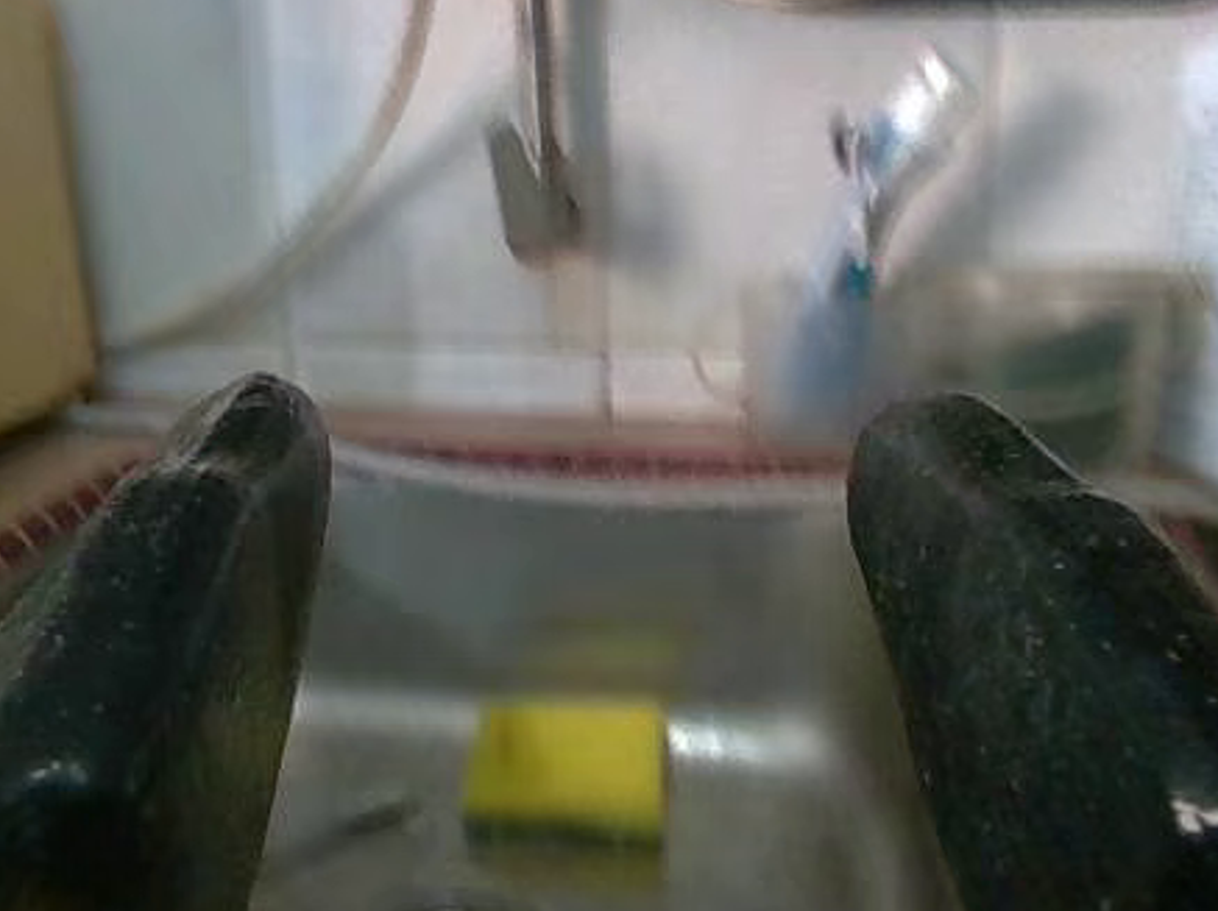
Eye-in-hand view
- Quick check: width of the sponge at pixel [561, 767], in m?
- Roughly 0.067 m.
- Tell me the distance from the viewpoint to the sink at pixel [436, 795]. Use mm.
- Roughly 562 mm.
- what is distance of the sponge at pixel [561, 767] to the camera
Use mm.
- Roughly 540 mm.
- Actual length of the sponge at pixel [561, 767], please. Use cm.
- Roughly 9.8 cm.
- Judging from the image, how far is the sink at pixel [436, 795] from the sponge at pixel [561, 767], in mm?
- Roughly 68 mm.
